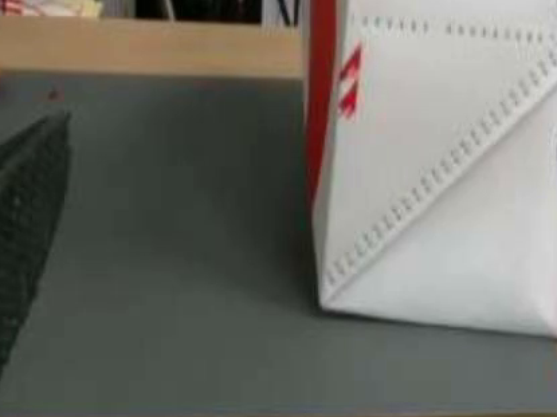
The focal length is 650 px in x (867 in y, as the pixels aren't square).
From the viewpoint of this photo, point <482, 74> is 258 millimetres away.
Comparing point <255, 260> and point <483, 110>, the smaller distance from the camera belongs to point <483, 110>.
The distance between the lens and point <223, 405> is 240 millimetres.
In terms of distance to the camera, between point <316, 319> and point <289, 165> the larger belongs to point <289, 165>.
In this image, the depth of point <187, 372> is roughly 254 millimetres.
